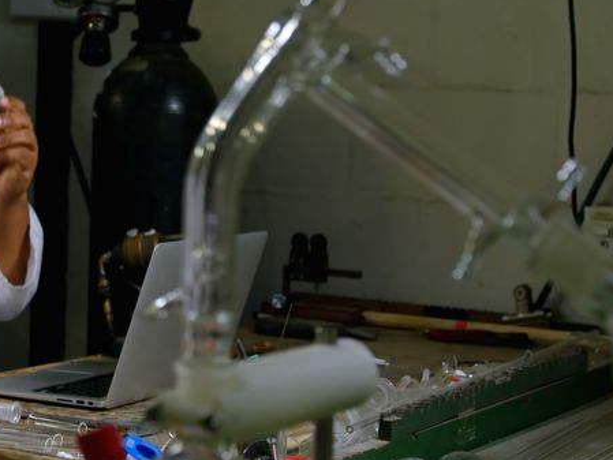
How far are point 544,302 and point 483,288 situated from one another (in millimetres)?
132

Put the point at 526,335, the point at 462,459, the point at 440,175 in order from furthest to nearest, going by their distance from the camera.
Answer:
the point at 526,335 > the point at 462,459 > the point at 440,175

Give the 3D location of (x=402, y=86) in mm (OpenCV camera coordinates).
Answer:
(202, -304, 3120)

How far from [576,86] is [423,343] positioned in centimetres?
65

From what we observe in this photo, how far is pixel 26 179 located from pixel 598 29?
4.05 ft

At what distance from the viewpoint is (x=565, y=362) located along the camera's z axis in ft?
7.97

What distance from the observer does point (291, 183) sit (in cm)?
327

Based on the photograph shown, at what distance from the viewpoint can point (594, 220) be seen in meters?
2.97

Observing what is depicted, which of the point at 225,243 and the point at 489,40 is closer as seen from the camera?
the point at 225,243

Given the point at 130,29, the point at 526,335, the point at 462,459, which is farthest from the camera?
the point at 130,29

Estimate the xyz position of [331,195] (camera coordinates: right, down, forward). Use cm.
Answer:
(5, -8, 324)

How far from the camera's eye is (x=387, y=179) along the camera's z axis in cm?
317

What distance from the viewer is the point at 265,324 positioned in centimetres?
283

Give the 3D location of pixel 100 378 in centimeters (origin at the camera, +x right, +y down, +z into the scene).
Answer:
(-31, 23, 222)

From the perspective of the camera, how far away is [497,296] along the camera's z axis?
310 cm

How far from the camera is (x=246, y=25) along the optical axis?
329cm

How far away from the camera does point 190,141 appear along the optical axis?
9.92ft

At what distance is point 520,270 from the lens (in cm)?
309

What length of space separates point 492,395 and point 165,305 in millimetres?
1376

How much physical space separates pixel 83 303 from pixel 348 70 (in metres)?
2.76

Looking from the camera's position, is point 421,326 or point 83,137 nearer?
point 421,326

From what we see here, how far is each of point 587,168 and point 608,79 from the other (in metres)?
0.18

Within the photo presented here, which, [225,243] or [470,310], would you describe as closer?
[225,243]
